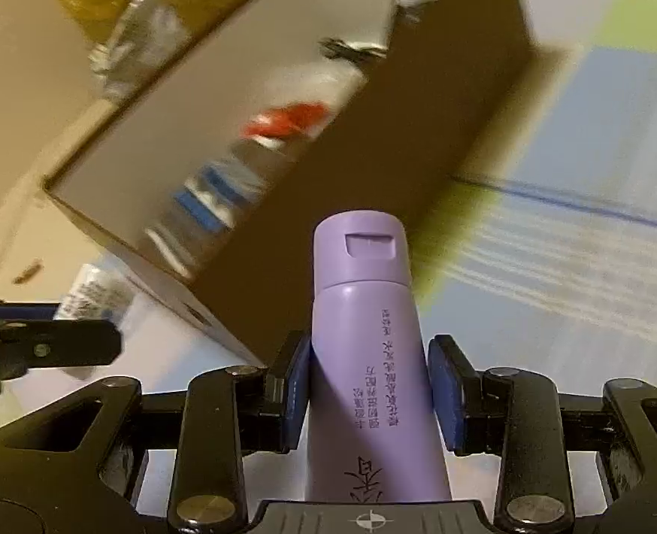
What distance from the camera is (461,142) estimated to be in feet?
1.27

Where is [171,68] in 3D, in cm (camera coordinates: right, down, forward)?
(-14.2, -17.3, 46.6)

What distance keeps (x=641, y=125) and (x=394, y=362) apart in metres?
0.32

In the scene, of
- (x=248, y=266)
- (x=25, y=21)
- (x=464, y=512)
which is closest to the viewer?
(x=464, y=512)

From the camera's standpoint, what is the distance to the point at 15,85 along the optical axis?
1.49 m

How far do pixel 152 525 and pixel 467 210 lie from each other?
13.43 inches

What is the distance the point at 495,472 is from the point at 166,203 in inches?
14.64

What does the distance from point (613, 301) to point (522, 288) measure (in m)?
0.06

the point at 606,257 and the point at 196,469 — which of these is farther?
the point at 606,257

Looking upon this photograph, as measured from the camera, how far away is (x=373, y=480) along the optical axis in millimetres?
110

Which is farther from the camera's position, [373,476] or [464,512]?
[373,476]

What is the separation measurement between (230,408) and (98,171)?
0.41m

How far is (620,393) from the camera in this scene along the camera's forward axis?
3.22 inches

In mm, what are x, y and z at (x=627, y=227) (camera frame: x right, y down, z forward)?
(180, -21, 307)

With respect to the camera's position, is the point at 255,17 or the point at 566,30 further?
the point at 255,17

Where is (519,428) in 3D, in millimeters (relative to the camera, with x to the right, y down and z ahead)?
(28, 24, 77)

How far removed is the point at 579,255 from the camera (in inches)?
12.30

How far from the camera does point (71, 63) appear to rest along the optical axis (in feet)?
5.21

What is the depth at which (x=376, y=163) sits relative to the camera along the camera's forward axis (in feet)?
1.07

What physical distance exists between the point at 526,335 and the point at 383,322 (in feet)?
0.64

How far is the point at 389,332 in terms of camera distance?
130 millimetres

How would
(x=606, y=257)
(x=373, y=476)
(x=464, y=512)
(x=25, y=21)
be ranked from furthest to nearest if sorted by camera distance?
(x=25, y=21) > (x=606, y=257) > (x=373, y=476) > (x=464, y=512)

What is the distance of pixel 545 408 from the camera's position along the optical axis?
8.2 cm
